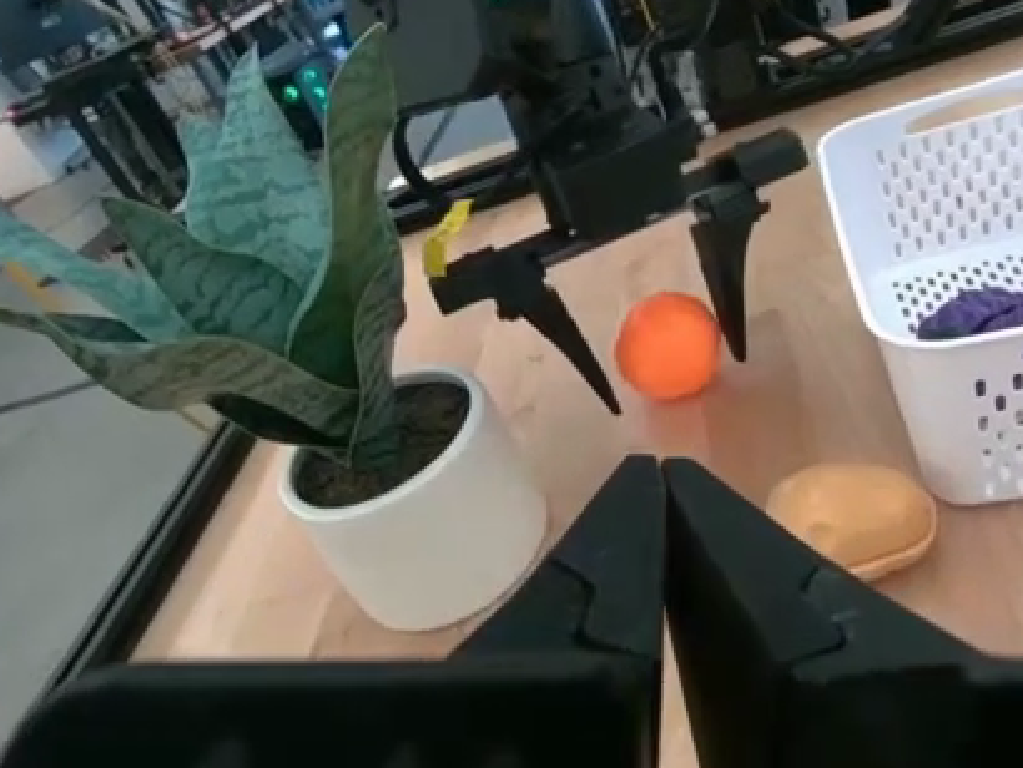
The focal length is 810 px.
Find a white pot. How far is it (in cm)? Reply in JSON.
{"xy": [427, 549], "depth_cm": 32.4}
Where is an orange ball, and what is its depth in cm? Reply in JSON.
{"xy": [667, 347], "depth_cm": 38.6}
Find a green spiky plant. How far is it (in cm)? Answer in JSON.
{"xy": [228, 278], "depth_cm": 28.5}
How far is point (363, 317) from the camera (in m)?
0.294
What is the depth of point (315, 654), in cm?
36.0
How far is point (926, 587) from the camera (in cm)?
28.0
